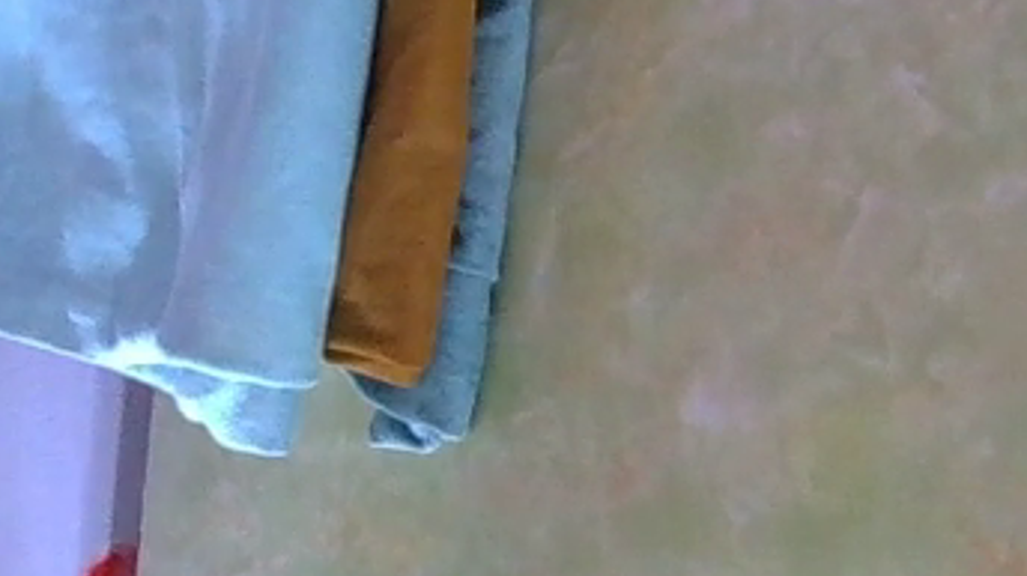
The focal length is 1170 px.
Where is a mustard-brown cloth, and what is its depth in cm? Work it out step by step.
Position in the image: (419, 43)
Edge pixels: (377, 41), (472, 51)
Apparent size = sqrt((472 - 377)**2 + (51 - 41)**2) = 96 px
Actual size ~ 3.6 cm
Depth = focal length * actual size / apparent size = 1170 * 3.6 / 96 = 43.9 cm
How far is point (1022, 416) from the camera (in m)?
0.282
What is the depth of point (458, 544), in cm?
45.2
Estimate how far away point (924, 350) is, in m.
0.307
